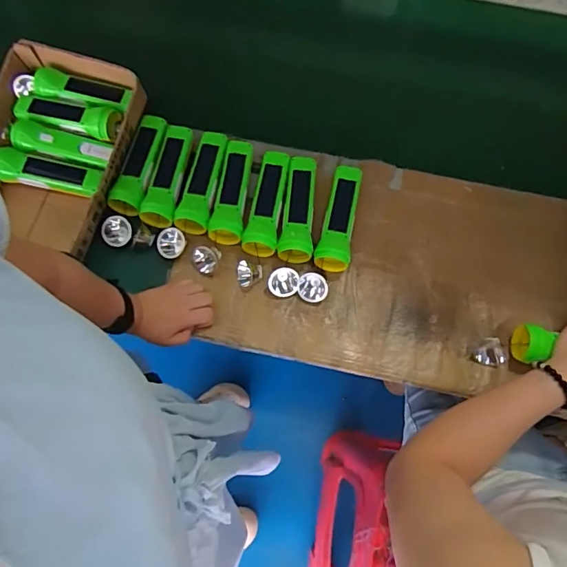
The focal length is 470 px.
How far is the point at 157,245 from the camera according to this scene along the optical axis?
671mm

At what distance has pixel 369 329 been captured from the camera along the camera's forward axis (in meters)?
0.67

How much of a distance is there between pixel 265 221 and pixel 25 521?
517 millimetres

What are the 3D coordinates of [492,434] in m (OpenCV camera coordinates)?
(0.243, 0.176, 0.544)

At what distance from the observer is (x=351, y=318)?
676 millimetres

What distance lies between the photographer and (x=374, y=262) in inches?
27.59

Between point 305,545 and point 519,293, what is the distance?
954 millimetres

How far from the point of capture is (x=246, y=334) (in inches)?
26.32

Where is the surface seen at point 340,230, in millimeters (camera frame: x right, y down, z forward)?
(82, -76, 671)

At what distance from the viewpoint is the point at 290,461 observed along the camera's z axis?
1323 mm

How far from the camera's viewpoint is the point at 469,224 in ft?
2.38

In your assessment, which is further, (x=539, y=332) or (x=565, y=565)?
(x=539, y=332)

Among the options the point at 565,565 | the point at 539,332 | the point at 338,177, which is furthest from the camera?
the point at 338,177

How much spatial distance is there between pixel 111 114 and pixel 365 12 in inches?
19.99

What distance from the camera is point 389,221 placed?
0.71 m

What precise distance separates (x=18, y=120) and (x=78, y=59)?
5.15 inches

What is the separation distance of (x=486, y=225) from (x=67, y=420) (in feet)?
2.20

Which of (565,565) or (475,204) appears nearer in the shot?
(565,565)

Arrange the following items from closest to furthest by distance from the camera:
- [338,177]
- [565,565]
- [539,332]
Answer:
[565,565], [539,332], [338,177]

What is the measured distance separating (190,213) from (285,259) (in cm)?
15.1

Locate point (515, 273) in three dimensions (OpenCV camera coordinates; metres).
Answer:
(0.348, -0.015, 0.701)

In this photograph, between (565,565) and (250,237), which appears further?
(250,237)

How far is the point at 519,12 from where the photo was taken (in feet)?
2.83
